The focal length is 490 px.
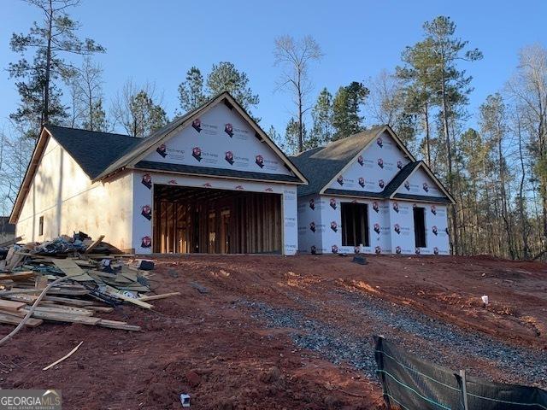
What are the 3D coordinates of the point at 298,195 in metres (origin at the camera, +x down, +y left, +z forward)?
(-0.49, -1.26, 24.28)

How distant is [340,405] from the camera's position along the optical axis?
18.2 ft

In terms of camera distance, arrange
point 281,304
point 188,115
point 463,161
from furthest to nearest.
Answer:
point 463,161 > point 188,115 > point 281,304

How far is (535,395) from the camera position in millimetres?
3816

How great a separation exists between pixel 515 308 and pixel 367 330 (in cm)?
603

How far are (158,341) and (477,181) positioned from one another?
47.1 meters

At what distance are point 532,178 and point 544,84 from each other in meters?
8.88

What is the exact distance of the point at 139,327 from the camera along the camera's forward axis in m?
8.32

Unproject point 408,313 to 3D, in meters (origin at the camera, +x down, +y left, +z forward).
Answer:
(2.66, -3.29, 11.87)

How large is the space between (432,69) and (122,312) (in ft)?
123

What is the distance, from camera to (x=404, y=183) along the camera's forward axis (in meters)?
25.6

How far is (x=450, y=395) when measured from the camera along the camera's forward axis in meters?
4.43

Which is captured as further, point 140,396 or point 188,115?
point 188,115

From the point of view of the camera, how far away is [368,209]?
24688mm

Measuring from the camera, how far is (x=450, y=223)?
4962 centimetres

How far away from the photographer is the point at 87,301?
9312mm

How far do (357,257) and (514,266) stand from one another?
849 cm

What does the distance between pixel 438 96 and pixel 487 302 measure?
31.0 m

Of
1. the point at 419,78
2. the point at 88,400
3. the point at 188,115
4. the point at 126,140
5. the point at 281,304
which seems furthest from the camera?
the point at 419,78

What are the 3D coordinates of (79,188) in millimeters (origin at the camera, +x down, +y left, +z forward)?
(-717, 8331, 20891)

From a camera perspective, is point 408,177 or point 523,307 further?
point 408,177

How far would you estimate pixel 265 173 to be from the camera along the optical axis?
19.8 meters
